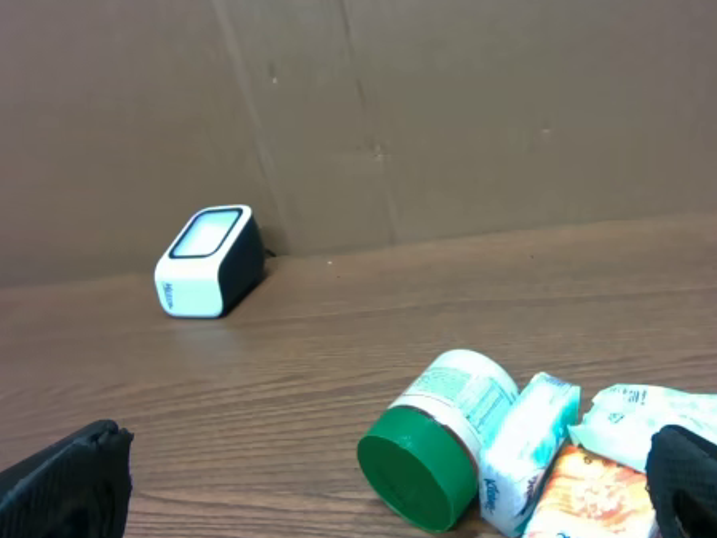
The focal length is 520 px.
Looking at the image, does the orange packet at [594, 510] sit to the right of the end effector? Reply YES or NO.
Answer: YES
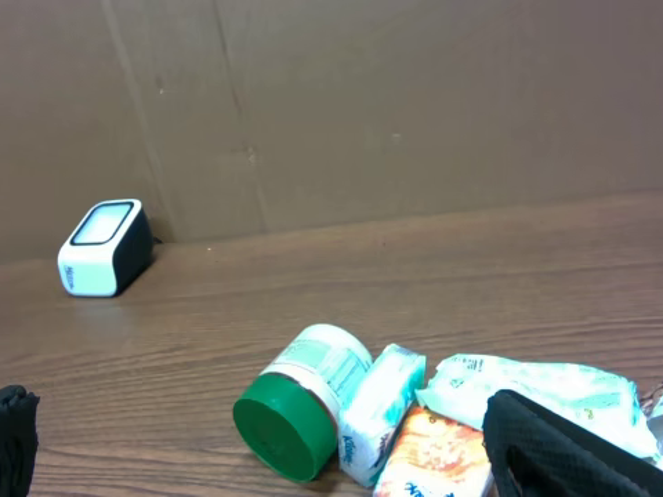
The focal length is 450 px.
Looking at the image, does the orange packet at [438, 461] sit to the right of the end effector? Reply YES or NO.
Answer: YES
